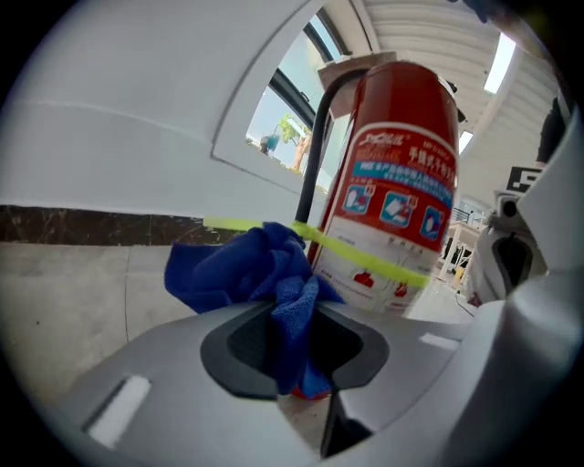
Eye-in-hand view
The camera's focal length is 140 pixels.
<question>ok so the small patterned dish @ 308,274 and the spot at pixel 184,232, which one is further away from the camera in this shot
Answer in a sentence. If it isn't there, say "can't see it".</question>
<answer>can't see it</answer>
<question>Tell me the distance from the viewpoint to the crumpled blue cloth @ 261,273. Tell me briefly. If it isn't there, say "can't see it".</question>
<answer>Close to 108 mm.</answer>
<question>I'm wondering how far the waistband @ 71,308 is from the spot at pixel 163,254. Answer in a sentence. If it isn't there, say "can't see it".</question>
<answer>can't see it</answer>
